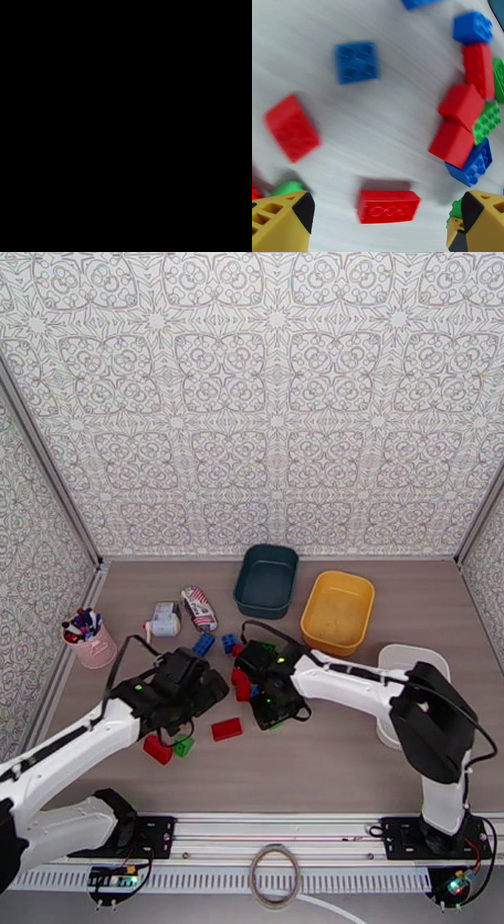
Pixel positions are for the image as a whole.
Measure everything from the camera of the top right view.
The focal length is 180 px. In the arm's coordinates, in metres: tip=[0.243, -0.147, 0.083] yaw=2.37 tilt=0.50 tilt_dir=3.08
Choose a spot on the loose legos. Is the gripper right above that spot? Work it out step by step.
Loose legos: at (387, 205)
Spot straight below the gripper: (351, 163)
Error right in the picture ≈ 0.029 m
Error up in the picture ≈ -0.044 m
Picture right, in the arm's axes = (cos(yaw), sin(yaw)) = (cos(2.37), sin(2.37)) = (-0.717, 0.697)
Picture up, in the arm's axes = (-sin(yaw), cos(yaw)) = (-0.697, -0.717)
Move = error right × picture right + error up × picture up = 0.029 × (-0.717, 0.697) + (-0.044) × (-0.697, -0.717) = (0.010, 0.052) m
New position = tip + move = (0.243, -0.147) + (0.010, 0.052) = (0.253, -0.095) m
Length of the move = √(0.010² + 0.052²) = 0.053 m
Lined up (within 0.02 m)? 0.053 ≥ 0.02, so no
